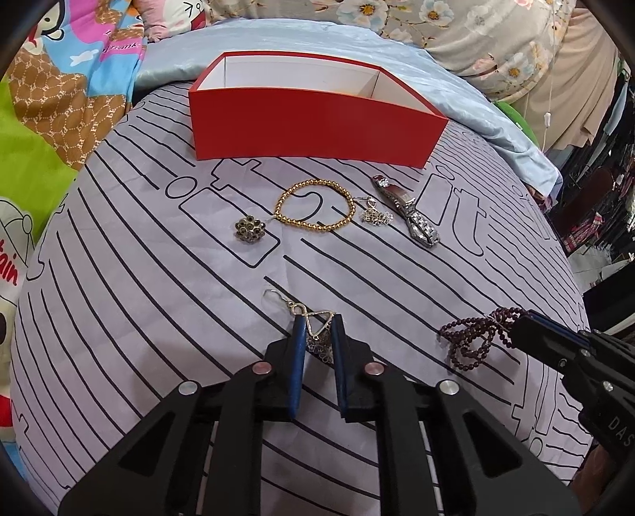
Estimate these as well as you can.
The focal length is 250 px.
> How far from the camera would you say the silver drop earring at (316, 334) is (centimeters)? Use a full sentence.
The camera is separated from the silver drop earring at (316, 334) by 12.7 centimeters.
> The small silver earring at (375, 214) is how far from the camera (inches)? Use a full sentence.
From the lens, the small silver earring at (375, 214) is about 7.1 inches away.
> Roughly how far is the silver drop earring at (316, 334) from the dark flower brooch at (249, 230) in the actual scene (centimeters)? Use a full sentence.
In the real scene, the silver drop earring at (316, 334) and the dark flower brooch at (249, 230) are separated by 7.2 centimeters, point to point.
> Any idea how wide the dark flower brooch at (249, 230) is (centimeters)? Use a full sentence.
The dark flower brooch at (249, 230) is approximately 1.9 centimeters in width.
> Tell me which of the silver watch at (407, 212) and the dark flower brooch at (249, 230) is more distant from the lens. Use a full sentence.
Between the dark flower brooch at (249, 230) and the silver watch at (407, 212), the one that lies farther from the camera is the silver watch.
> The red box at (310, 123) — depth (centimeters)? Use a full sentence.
The red box at (310, 123) lies at roughly 17.3 centimeters from the camera.
